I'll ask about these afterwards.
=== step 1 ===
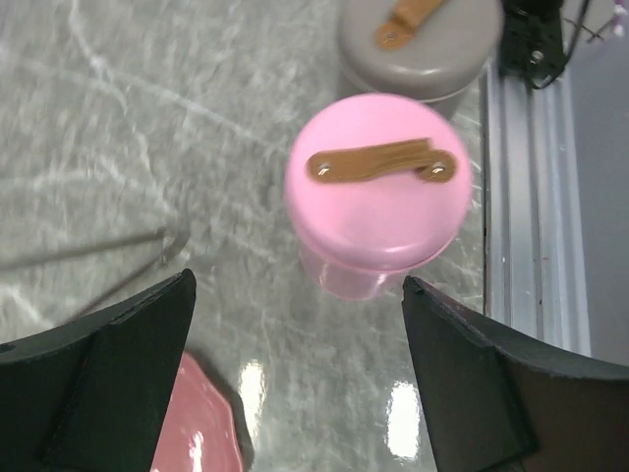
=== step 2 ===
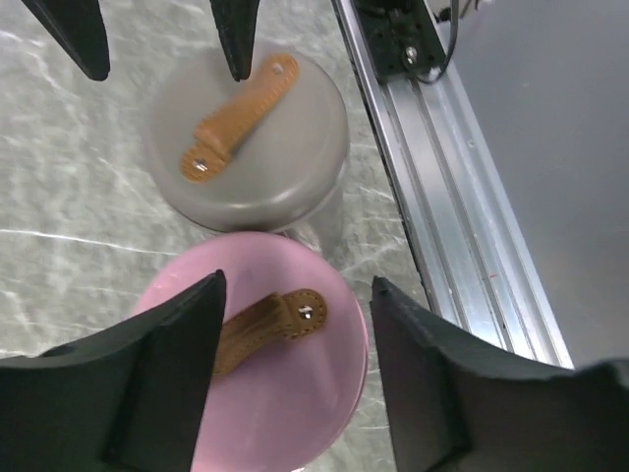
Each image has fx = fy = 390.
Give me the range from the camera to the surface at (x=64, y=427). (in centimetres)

5.9

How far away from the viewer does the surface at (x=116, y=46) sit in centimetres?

41.4

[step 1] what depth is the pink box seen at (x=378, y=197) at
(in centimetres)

20.8

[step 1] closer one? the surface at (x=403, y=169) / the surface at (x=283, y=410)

surface at (x=403, y=169)

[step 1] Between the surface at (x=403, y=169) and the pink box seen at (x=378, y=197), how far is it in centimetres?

2.0

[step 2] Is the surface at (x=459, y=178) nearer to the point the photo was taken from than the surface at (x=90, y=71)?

No

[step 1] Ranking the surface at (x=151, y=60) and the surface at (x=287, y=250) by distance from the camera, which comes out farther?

surface at (x=151, y=60)

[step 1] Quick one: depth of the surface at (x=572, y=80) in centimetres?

42.1

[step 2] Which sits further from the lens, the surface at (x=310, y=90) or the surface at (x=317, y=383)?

surface at (x=310, y=90)

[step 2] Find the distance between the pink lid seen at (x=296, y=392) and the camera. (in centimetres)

15.3

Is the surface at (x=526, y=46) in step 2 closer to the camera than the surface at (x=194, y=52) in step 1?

Yes

